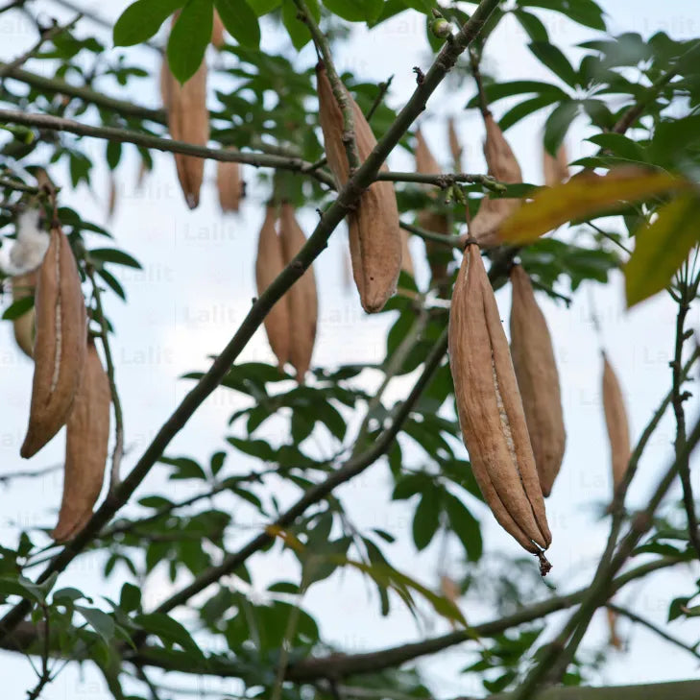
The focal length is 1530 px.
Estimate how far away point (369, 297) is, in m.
0.786
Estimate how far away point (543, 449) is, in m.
0.835
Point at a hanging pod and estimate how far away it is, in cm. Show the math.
Location: (493, 408)
Opposite edges: (467, 247), (544, 572)
Apparent size = sqrt((544 - 467)^2 + (572 - 247)^2) = 334 px
Actual size: about 15.2 cm
Distance = focal length * actual size / apparent size = 1530 * 15.2 / 334 = 69.6 cm
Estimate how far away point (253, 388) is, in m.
1.220
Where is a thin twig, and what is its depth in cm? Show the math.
Location: (681, 412)
Opposite edges: (681, 274), (698, 556)
Apparent size = sqrt((698 - 681)^2 + (556 - 274)^2) = 283 px
Actual size: about 15.3 cm
Distance = focal length * actual size / apparent size = 1530 * 15.3 / 283 = 82.7 cm
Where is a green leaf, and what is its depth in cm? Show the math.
Location: (168, 631)
Opposite edges: (138, 615), (201, 650)
Apparent size = sqrt((201 - 138)^2 + (650 - 615)^2) = 72 px
Actual size: about 4.6 cm
Distance = focal length * actual size / apparent size = 1530 * 4.6 / 72 = 97.7 cm
